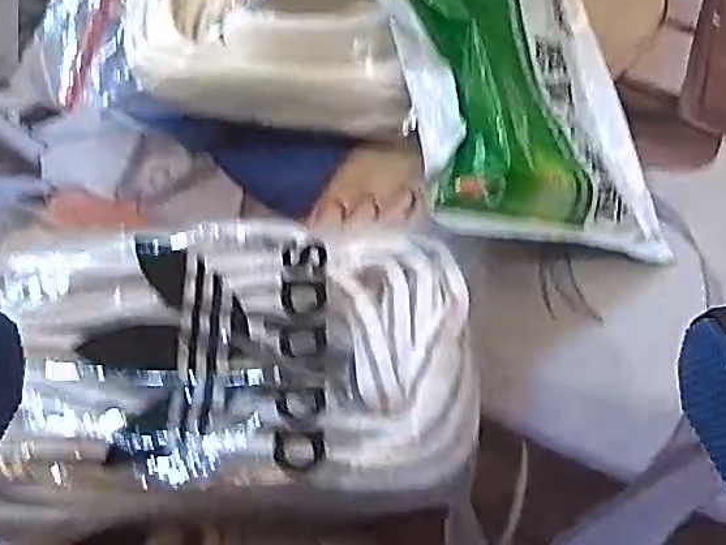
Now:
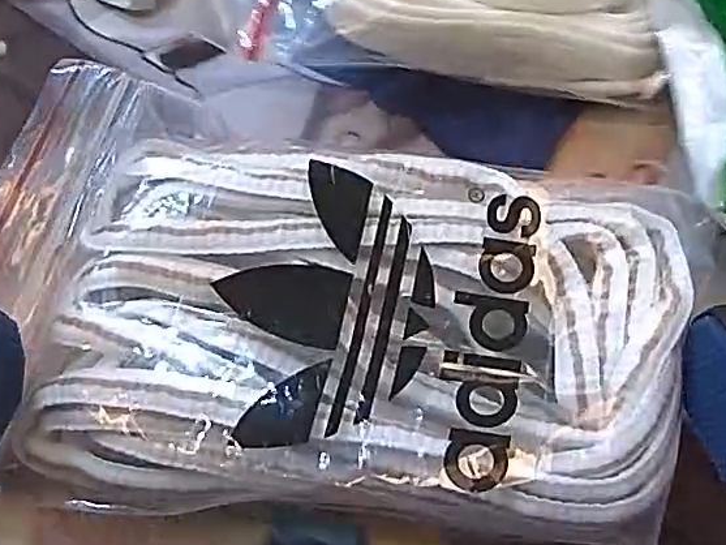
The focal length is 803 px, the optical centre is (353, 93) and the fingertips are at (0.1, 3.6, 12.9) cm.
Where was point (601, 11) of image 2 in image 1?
[360, 60]
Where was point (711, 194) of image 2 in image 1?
[436, 198]
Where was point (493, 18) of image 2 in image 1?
[263, 71]
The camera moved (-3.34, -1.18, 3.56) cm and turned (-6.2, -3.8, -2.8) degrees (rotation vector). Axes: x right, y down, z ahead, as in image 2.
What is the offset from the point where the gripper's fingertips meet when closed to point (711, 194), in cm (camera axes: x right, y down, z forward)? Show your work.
In image 1: (436, 198)
Lens distortion: too large to triangulate
Depth: about 12.2 cm
Right of the camera: about 5.9 cm
Down from the camera: about 1.7 cm
From the fingertips = (right, down, depth) - fingertips = (5.9, 1.7, 12.2) - (0.1, 3.6, 12.9) = (5.8, -1.9, -0.7) cm
Would the fingertips close on that exact spot? no
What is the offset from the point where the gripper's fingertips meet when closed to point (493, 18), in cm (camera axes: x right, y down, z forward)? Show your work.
In image 1: (263, 71)
Lens distortion: small
Corrected for the turn = (263, 71) rotated by (6.2, 3.8, 2.8) degrees = (319, -19)
Parallax in x = 319 - 493 = -174 px
Pixels from centre = 319 - 353 = -34 px
Depth = (focal length * move right - pixels from centre * move ahead) / parallax = (803 * (-3.34) - (-34) * 3.56) / (-174) = (-2682.02 - (-121.04)) / (-174) = -2560.98 / (-174) = 14.7 cm
Right of the camera = (x - centre x) * depth / focal length = (493 - 353) * 14.7 / 803 = 2.6 cm
Down from the camera = (y - centre y) * depth / focal length = (18 - 93) * 14.7 / 803 = -1.4 cm
From the fingertips = (right, down, depth) - fingertips = (2.6, -1.4, 14.7) - (0.1, 3.6, 12.9) = (2.5, -5.0, 1.8) cm
Would the fingertips close on that exact spot? no
